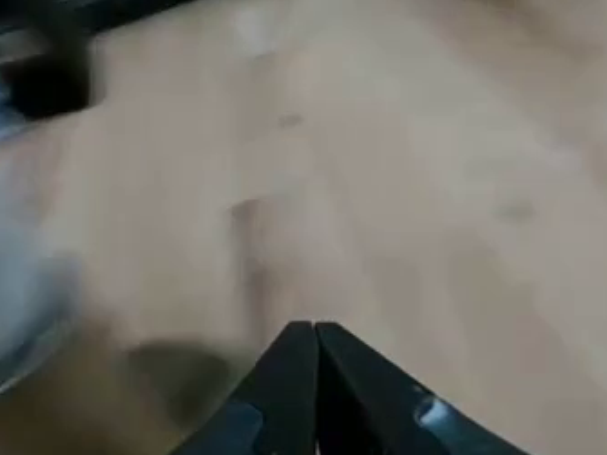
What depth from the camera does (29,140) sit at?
35.9 cm

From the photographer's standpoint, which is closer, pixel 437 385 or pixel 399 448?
pixel 399 448

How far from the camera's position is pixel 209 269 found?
22.1 centimetres

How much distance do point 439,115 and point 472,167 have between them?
0.044 m

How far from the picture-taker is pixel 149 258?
23.5 cm

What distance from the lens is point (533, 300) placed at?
0.577 ft

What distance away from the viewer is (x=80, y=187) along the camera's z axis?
0.970 ft

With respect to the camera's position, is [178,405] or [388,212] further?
[388,212]

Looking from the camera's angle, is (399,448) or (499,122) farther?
(499,122)

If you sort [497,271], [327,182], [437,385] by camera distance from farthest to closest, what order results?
[327,182], [497,271], [437,385]

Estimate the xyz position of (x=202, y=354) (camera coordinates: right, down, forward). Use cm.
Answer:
(-3.4, 4.2, 18.9)

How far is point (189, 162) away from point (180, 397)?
141 millimetres

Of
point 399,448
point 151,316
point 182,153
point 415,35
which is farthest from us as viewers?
point 415,35

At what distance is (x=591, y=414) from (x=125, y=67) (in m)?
0.372

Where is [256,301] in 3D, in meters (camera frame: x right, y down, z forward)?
(-0.017, 0.026, 0.201)

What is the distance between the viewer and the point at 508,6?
1.093 ft

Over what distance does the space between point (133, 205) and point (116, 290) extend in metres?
0.058

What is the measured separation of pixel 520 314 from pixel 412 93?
0.476 feet

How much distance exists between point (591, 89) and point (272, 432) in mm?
239

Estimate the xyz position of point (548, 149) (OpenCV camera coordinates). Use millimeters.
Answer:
(92, -29, 229)

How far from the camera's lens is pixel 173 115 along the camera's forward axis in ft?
1.096

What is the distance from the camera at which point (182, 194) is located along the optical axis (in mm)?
267

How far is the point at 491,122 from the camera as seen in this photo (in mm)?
251
